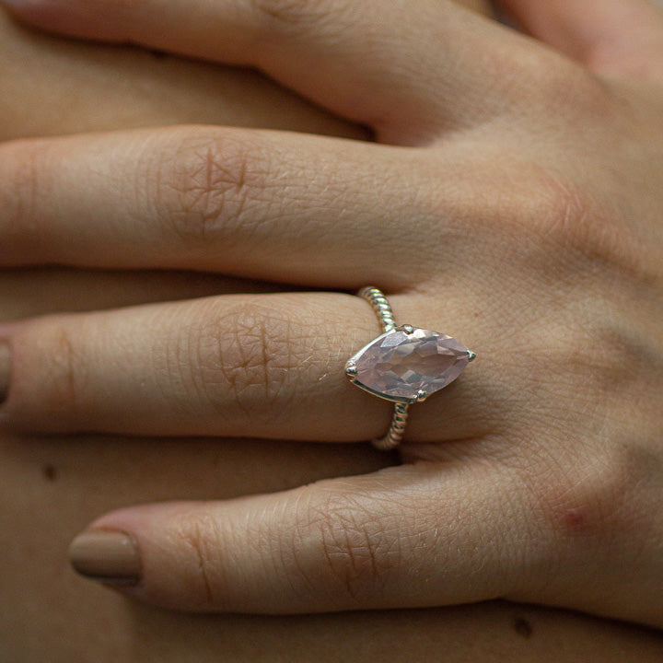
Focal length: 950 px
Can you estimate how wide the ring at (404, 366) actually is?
about 1.9 cm
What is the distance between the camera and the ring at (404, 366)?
about 11.5 cm
